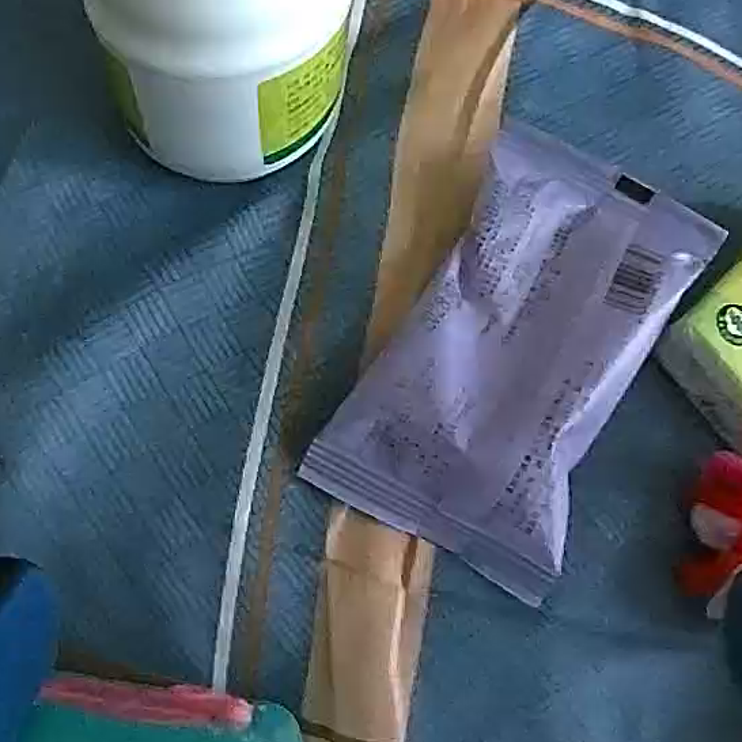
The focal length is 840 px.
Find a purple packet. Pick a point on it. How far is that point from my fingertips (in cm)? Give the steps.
Where the fingertips would meet: pixel (383, 552), depth ~ 13.1 cm
Purple packet: pixel (460, 434), depth ~ 17.9 cm
Forward = object depth - fingertip depth = 17.9 - 13.1 = 4.8 cm
Right of the fingertips ~ 1.6 cm
Down from the fingertips ~ -1.3 cm
Total distance = sqrt(forward**2 + right**2 + down**2) = sqrt(4.8**2 + 1.6**2 + (-1.3)**2) = 5.2 cm
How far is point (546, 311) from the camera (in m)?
0.192
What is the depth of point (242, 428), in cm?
18.9
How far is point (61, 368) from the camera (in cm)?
18.5
